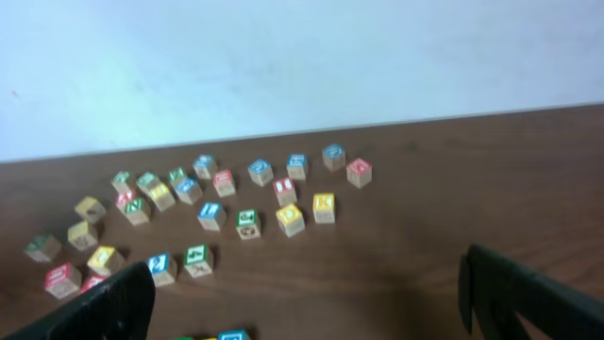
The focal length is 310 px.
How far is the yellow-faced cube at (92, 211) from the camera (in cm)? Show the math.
Physical size ≈ 4.2 cm
Endpoints: (82, 201), (99, 218)
Apparent size = √((99 − 82)² + (218 − 201)²) = 24 px
Depth = focal length × physical size ÷ apparent size = 310 × 4.2 ÷ 24 = 54.2 cm
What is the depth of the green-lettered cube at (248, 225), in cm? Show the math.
Physical size ≈ 4.4 cm
Endpoints: (248, 210), (248, 239)
Apparent size = 239 − 210 = 29 px
Depth = focal length × physical size ÷ apparent size = 310 × 4.4 ÷ 29 = 47.0 cm
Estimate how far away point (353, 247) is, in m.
0.422
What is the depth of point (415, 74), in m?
0.545
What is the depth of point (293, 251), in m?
0.433
